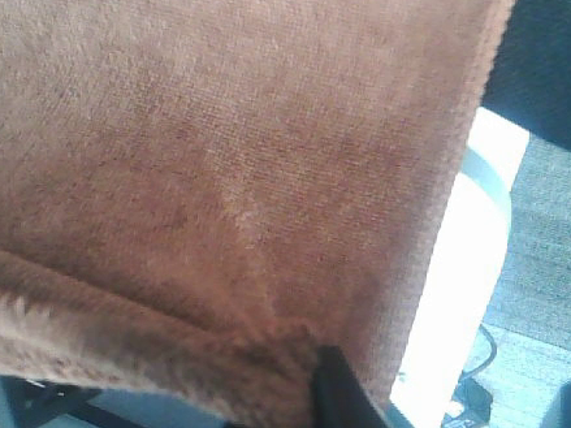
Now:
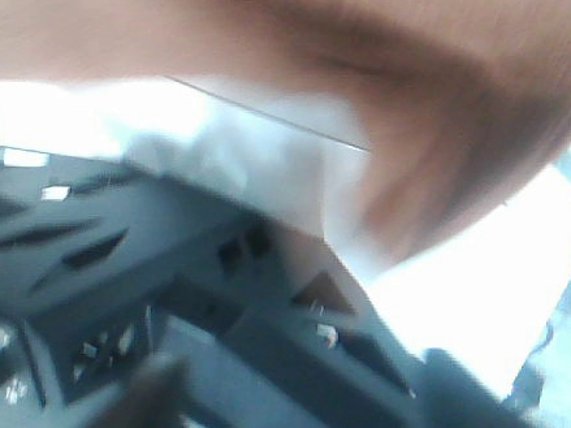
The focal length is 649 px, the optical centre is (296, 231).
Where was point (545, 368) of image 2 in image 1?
[492, 385]
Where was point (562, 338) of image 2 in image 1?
[505, 354]
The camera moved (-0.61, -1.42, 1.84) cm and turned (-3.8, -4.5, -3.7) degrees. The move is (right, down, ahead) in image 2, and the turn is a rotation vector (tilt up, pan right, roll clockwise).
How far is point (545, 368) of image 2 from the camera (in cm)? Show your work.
In image 1: (492, 385)
Lens distortion: small
Without the rotation = (492, 385) rotated by (3.8, 4.5, 3.7) degrees = (537, 358)
Disparity in y = 358 − 368 = -10 px
Pixels from centre = 358 − 231 = 127 px
Depth = (focal length × move down − pixels from centre × move ahead) ÷ disparity = (649 × (-1.42) − 127 × 1.84) ÷ (-10) = (-921.58 − 233.68) ÷ (-10) = -1155.26 ÷ (-10) = 115.5 cm
